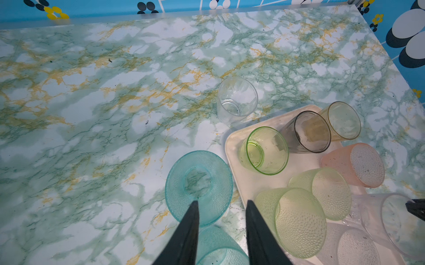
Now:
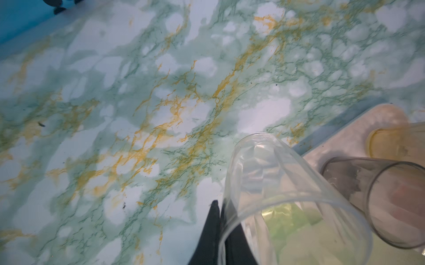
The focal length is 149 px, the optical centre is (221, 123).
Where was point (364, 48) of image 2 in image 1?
[305, 78]
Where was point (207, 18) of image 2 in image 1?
[225, 40]
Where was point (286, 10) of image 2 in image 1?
[267, 49]
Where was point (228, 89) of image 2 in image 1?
[230, 76]
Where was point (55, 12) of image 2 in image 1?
[138, 13]
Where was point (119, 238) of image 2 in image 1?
[136, 143]
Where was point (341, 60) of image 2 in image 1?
[293, 80]
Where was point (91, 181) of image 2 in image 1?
[129, 101]
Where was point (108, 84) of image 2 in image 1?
[160, 53]
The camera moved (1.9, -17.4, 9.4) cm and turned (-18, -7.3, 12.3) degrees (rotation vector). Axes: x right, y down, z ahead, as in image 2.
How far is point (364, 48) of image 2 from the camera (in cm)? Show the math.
Match in image 1: (305, 78)
Lens distortion: small, but non-square pixels can throw off triangulation
Estimated depth ≈ 22.3 cm
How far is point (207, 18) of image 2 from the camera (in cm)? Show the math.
Match in image 1: (225, 40)
Lens distortion: small, but non-square pixels can throw off triangulation
Estimated depth ≈ 21.8 cm
